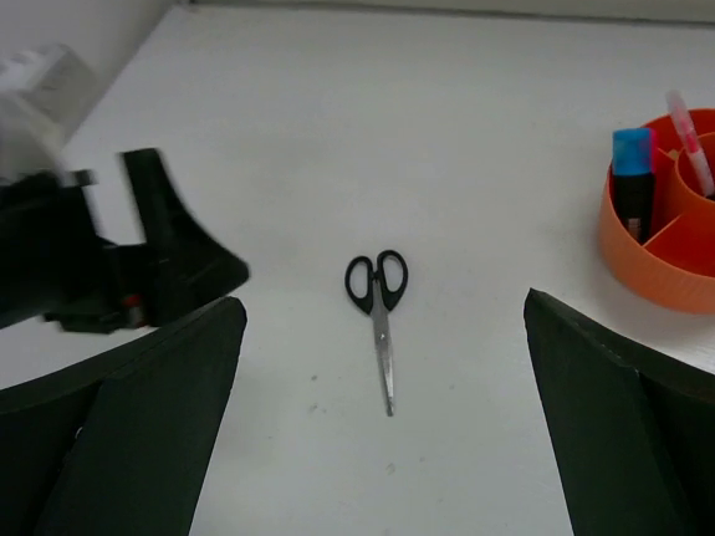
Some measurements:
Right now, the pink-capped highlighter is 272 millimetres from the gripper tips.
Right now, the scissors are 328 millimetres from the gripper tips.
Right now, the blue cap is 286 millimetres from the gripper tips.
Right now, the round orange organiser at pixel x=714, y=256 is 324 millimetres from the gripper tips.
